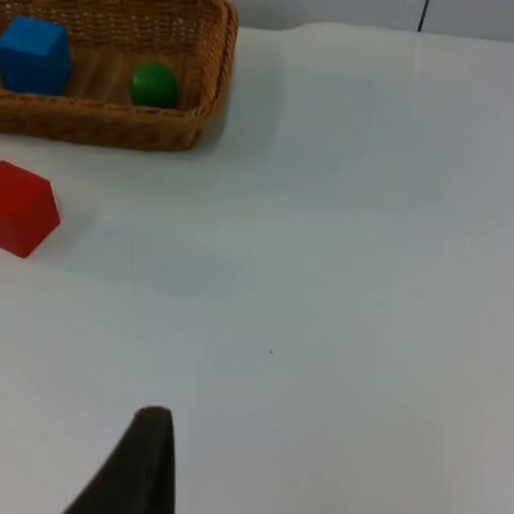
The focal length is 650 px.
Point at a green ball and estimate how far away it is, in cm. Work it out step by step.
Location: (152, 85)
Endpoints: (131, 85), (178, 85)
Apparent size = 178 − 131 = 47 px
Real size ≈ 4.3 cm
Depth = focal length × real size ÷ apparent size = 650 × 4.3 ÷ 47 = 59.5 cm
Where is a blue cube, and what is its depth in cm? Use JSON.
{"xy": [31, 55], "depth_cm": 59.2}
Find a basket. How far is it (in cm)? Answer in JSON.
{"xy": [77, 127], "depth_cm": 58.4}
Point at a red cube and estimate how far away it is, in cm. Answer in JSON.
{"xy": [10, 209], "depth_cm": 48.7}
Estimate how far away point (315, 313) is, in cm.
48.8
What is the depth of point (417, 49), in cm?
70.4
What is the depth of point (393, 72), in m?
0.680
